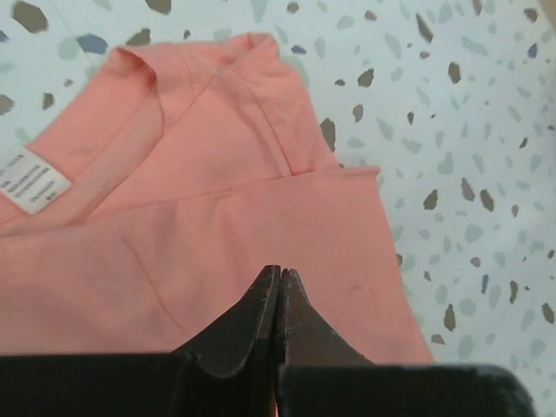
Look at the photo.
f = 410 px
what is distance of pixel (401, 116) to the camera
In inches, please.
12.3
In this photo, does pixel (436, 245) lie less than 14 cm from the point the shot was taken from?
no
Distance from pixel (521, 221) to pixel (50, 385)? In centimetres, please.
39.2
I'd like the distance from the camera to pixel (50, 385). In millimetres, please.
32
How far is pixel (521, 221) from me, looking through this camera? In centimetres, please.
34.8
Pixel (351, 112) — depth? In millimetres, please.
298
